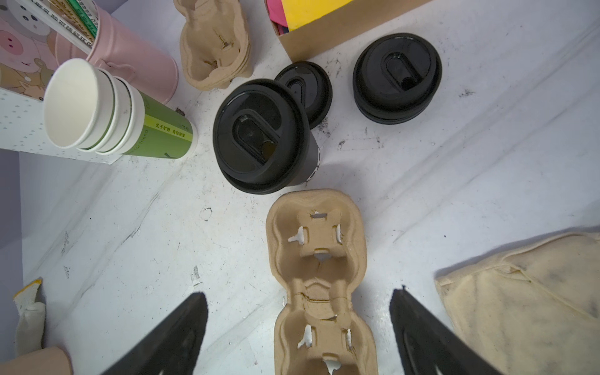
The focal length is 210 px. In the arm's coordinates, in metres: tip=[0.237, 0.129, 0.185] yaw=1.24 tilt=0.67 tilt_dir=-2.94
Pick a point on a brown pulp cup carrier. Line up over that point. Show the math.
Brown pulp cup carrier: pixel (213, 41)
Spot straight below the gripper: (343, 245)
Error right in the image ~ -0.180 m
Error up in the image ~ 0.267 m
Image right, in the arm's axes = (cos(yaw), sin(yaw)) = (cos(1.24), sin(1.24)) = (0.325, 0.946)
Image up, in the arm's axes = (-sin(yaw), cos(yaw)) = (-0.946, 0.325)
Move = error right * image right + error up * image up = -0.180 * (0.325, 0.946) + 0.267 * (-0.946, 0.325) = (-0.311, -0.084) m
New position = tip + move = (0.237, 0.129) + (-0.311, -0.084) = (-0.074, 0.045) m
Length of the move = sqrt((-0.311)**2 + (-0.084)**2) = 0.322 m
Lined up before the move (within 0.02 m)? 0.322 >= 0.02, so no
